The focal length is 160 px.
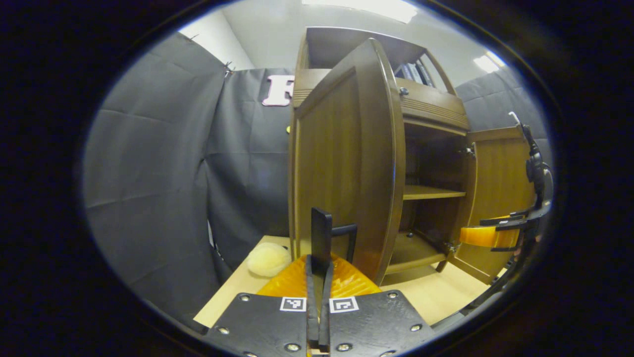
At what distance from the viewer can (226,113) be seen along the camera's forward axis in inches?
15.28

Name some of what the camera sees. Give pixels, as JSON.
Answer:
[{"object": "dark handle", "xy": [322, 233]}]

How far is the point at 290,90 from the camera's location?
416 mm
